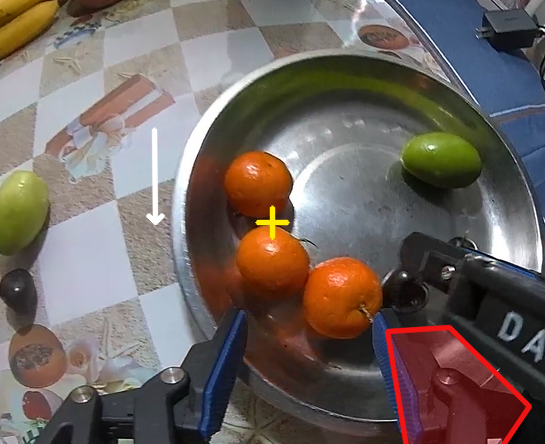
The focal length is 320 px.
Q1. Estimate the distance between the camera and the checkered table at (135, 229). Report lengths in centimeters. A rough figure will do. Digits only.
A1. 18

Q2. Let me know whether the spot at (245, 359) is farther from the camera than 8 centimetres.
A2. yep

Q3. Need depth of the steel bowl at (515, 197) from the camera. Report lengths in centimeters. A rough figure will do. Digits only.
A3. 18

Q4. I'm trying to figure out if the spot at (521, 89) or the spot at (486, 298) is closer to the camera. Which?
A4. spot at (486, 298)

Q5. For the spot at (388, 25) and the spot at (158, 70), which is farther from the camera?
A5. spot at (388, 25)

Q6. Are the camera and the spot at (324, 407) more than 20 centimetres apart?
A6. nope

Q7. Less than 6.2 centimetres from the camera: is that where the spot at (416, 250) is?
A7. nope

